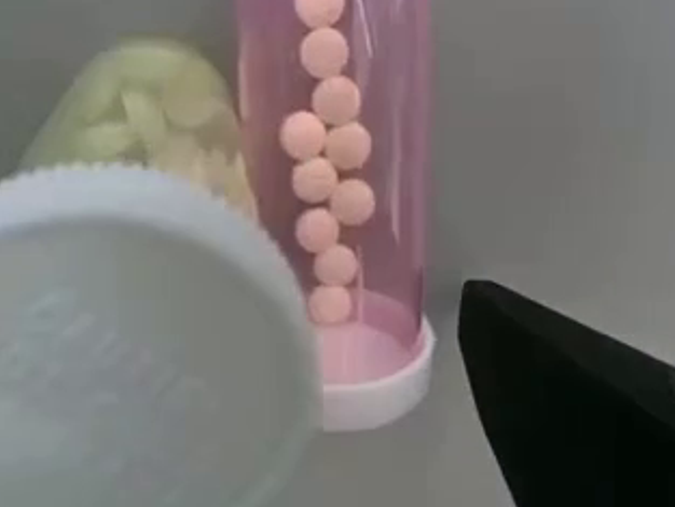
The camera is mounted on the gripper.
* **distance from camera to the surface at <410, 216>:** 0.10 m
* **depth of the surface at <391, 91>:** 0.10 m
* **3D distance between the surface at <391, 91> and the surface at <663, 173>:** 0.05 m
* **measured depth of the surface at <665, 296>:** 0.12 m
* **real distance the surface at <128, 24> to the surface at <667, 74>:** 0.08 m
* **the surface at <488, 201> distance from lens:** 0.11 m
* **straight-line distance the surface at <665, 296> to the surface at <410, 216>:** 0.05 m
